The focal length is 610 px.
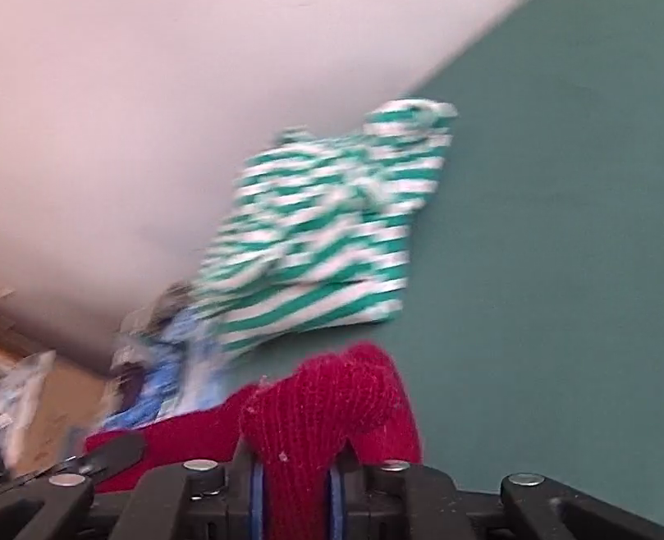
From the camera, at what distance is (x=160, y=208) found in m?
1.011

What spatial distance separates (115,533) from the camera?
0.231 feet

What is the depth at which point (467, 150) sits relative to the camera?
442 mm

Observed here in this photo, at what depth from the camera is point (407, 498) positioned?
0.085 m

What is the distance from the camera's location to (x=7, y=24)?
0.676m

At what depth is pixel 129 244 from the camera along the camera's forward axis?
1167 mm

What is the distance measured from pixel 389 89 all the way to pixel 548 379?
43.8 centimetres

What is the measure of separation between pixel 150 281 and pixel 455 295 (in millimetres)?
1047

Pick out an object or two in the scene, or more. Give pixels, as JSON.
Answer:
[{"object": "red knitted garment", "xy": [334, 403]}]

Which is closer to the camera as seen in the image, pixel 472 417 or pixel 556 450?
pixel 556 450

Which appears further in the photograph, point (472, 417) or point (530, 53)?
point (530, 53)

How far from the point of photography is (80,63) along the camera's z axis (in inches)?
28.59

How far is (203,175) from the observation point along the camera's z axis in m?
0.890

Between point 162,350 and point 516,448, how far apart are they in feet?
2.823

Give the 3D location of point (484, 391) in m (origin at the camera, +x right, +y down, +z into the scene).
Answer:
(0.080, 0.063, 0.309)

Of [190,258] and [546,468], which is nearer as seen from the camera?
[546,468]

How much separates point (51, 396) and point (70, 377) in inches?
2.81

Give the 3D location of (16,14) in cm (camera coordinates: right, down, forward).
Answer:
(-39.6, -33.1, 65.7)
